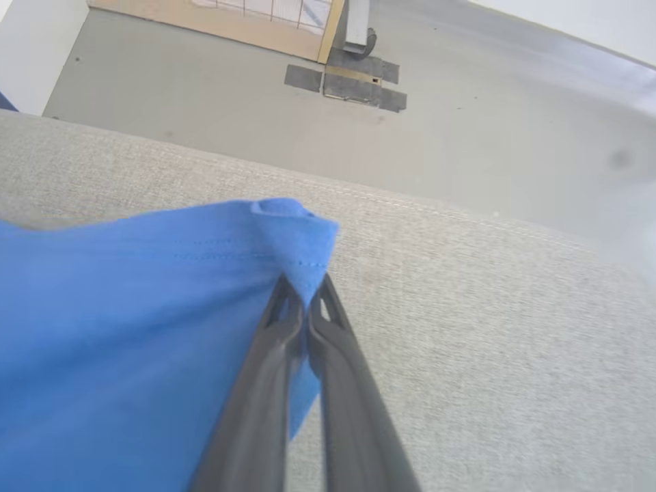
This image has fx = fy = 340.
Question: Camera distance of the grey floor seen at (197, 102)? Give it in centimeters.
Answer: 60.9cm

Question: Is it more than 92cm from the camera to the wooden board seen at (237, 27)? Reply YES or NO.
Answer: NO

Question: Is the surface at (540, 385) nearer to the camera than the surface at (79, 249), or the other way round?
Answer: the surface at (79, 249)

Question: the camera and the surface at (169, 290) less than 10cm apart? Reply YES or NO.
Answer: NO

